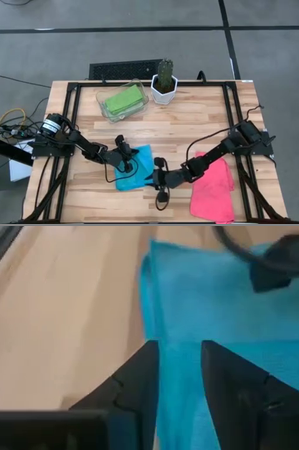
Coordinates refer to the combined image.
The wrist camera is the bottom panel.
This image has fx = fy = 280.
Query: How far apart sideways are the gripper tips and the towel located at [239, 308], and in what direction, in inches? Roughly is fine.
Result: 2 inches to the right
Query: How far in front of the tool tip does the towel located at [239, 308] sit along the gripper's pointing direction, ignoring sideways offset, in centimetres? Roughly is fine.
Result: roughly 9 centimetres
